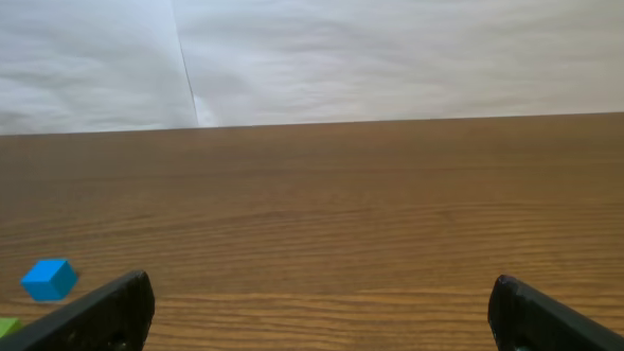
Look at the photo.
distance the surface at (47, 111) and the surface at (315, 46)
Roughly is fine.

My estimate is 0.51 metres.

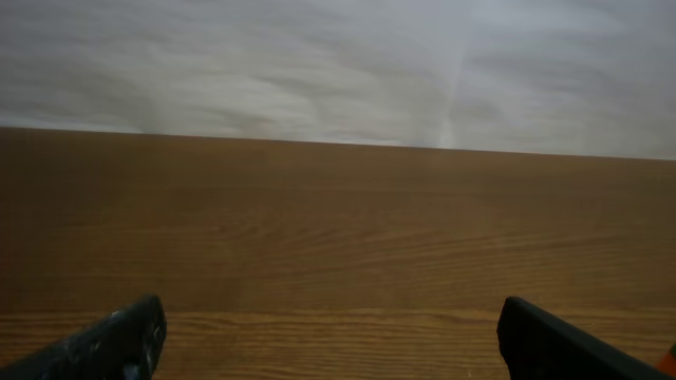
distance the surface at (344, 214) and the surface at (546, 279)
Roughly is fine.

My estimate is 0.24 metres.

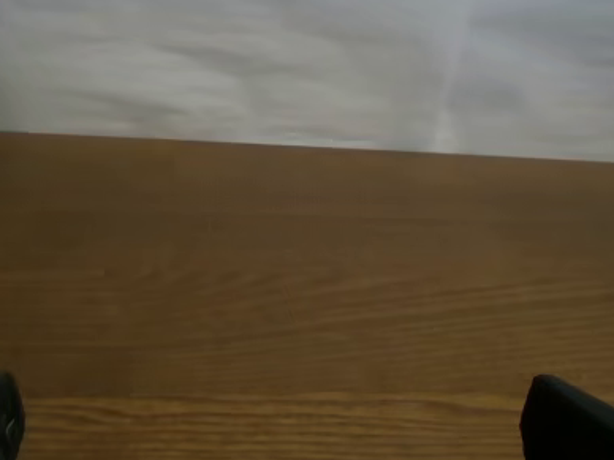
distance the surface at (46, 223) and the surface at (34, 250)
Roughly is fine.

My estimate is 0.04 metres.

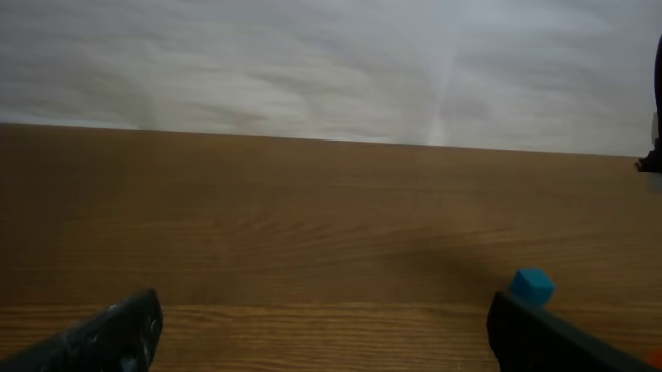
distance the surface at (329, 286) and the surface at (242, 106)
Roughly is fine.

My estimate is 0.39 metres.

